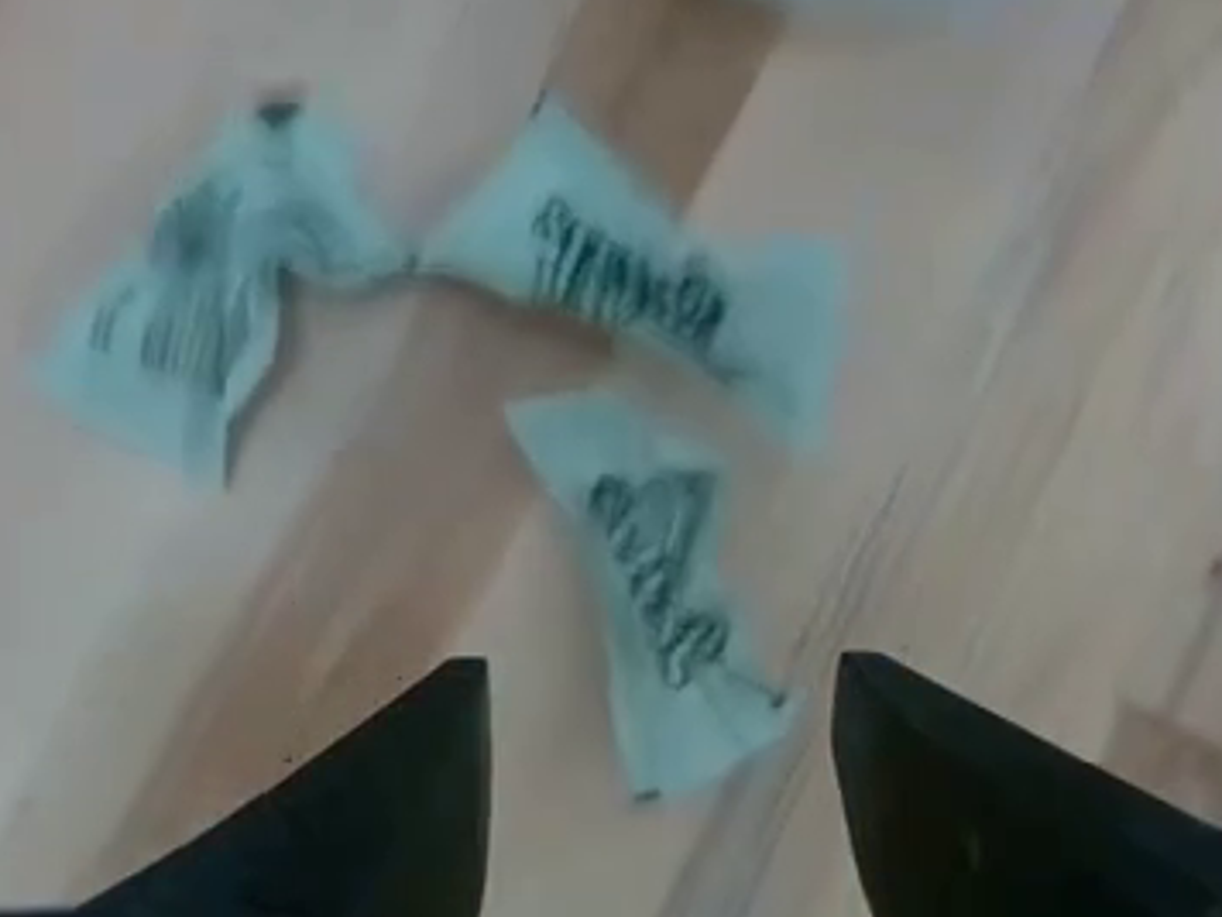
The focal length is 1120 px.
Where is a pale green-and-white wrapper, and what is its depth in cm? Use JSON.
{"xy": [629, 479], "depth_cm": 14.9}
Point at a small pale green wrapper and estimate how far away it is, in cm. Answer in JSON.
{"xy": [159, 362], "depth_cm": 14.5}
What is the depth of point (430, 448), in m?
0.152
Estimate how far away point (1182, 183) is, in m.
0.161
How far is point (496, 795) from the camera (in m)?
0.152
